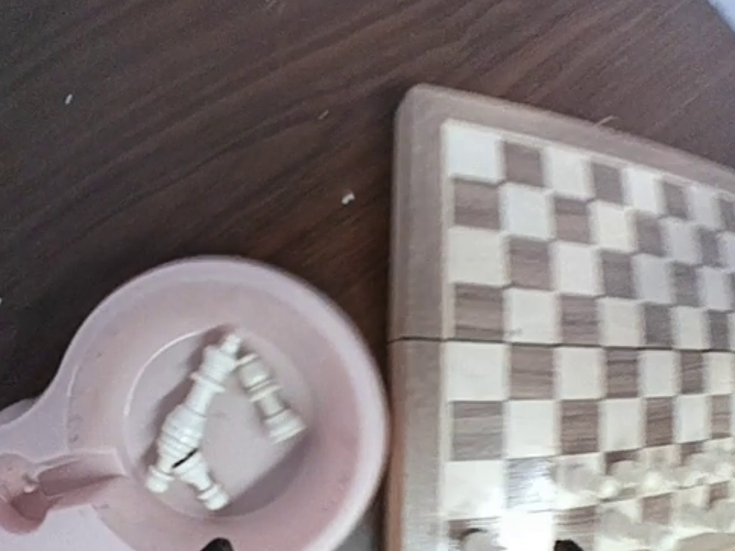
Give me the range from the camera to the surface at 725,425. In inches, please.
10.7 in
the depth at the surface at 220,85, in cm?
28.0 cm
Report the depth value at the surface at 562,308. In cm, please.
26.3 cm
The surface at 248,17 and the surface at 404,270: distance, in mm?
194 mm
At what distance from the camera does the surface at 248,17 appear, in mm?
295 mm
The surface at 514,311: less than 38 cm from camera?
Yes
